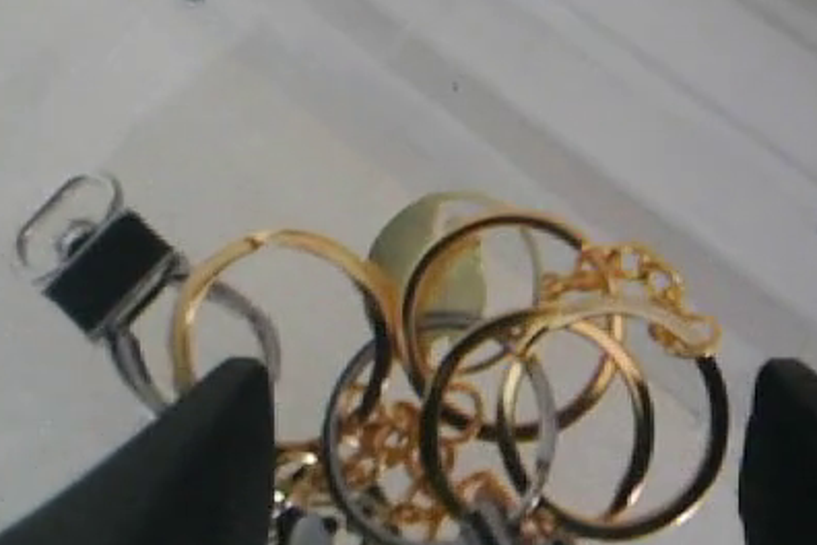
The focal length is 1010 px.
Prompt: How far do I shift left or right to line up with the keys near x=494, y=401?
Response: Left 0.005 m

Prompt: How far ahead, along the approach direction, is the keys near x=494, y=401 from the gripper fingers?
Response: 0.042 m

